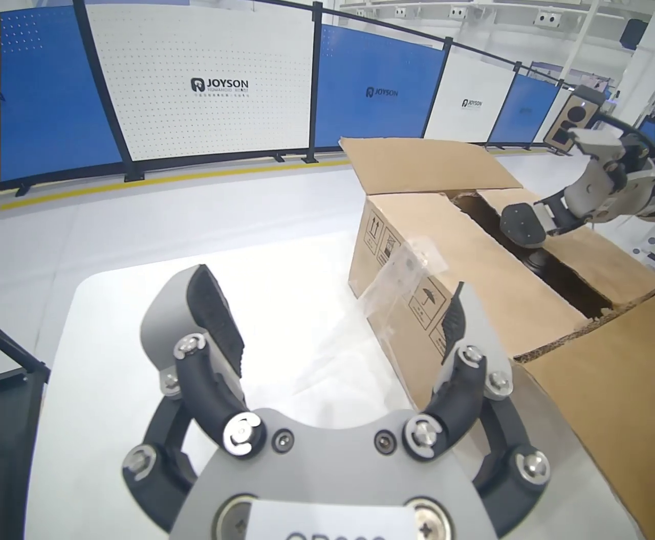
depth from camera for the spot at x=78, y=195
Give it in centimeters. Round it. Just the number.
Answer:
154
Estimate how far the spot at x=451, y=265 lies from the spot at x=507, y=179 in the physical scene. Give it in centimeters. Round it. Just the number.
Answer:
29
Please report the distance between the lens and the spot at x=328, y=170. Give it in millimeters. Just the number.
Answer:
2364
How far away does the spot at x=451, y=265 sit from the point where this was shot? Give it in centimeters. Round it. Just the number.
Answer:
23
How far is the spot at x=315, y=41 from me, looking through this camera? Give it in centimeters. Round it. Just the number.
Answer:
183
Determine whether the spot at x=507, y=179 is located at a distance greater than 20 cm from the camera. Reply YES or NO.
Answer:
YES.
